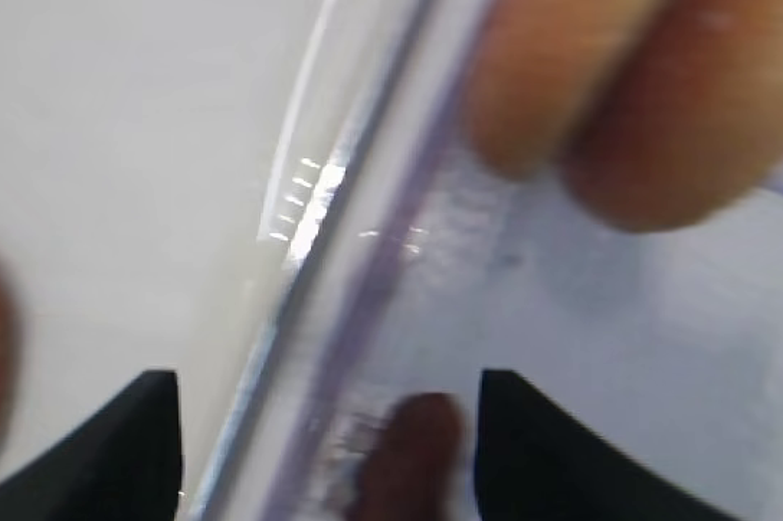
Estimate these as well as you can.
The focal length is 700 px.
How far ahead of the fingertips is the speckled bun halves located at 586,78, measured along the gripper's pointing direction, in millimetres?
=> around 14 mm
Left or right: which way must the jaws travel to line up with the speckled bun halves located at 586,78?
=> right
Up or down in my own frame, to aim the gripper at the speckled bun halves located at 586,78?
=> up
